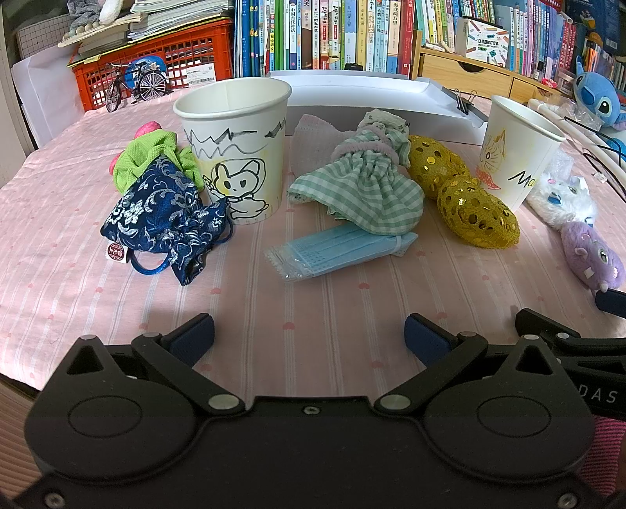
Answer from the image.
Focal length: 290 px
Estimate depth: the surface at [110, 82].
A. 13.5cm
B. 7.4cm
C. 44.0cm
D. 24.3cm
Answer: C.
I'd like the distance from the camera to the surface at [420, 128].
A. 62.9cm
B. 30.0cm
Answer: B.
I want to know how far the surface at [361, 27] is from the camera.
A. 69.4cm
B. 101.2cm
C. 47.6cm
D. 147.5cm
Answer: C.
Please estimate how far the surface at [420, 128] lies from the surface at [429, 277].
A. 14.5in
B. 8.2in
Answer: B.
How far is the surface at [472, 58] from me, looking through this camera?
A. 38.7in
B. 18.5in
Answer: B.
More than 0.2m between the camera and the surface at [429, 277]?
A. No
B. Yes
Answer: A.
